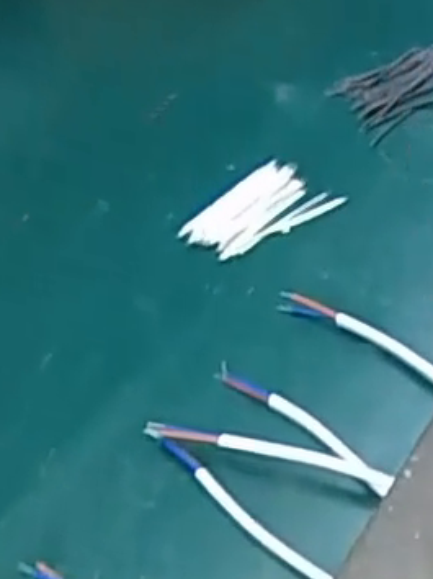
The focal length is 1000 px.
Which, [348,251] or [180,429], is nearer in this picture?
[180,429]

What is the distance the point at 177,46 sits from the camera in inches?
26.65

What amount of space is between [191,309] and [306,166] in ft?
0.331

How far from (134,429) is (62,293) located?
0.301ft

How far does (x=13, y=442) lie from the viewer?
1.237ft

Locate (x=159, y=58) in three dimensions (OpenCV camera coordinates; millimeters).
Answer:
(-39, -158, 681)

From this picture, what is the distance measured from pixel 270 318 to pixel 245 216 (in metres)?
0.064

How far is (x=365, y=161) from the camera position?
462mm

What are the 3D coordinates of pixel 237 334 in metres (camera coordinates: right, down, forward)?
(0.009, 0.018, 0.399)

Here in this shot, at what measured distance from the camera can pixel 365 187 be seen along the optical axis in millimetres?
448

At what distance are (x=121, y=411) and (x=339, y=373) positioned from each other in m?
0.082

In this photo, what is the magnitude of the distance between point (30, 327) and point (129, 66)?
1.011 feet

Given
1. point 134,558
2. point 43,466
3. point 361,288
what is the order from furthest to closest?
point 361,288, point 43,466, point 134,558

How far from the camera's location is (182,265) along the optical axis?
0.433 meters

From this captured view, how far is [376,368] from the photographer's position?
0.375 meters

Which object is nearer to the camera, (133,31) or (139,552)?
(139,552)

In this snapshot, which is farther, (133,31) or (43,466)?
(133,31)

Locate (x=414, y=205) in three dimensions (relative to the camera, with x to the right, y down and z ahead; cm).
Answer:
(8.7, -3.7, 43.6)

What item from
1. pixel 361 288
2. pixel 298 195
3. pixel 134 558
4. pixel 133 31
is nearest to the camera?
pixel 134 558

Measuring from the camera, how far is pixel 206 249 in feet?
1.436

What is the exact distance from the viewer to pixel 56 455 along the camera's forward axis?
36.7cm

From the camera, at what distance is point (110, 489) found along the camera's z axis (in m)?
0.352

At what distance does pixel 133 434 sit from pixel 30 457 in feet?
0.123
